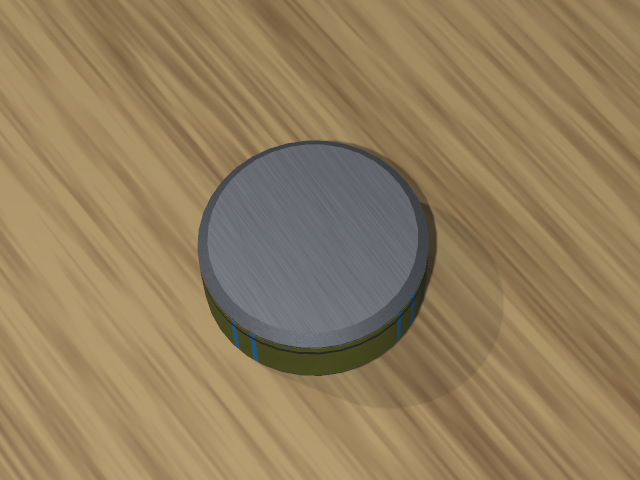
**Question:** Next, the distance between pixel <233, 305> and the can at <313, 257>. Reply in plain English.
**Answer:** Around 1.3 inches.

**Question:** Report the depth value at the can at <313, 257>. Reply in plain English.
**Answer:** About 23.6 inches from the camera.

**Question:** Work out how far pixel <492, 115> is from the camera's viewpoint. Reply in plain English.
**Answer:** About 26.2 inches from the camera.

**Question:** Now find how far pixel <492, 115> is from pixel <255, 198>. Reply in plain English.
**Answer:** That's roughly 4.5 inches.

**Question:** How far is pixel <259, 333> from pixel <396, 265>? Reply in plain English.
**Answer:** Approximately 2.2 inches.

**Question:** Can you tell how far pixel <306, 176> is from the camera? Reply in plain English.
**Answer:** The depth is 24.2 inches.

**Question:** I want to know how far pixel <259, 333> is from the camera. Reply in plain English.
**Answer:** Around 23.3 inches.

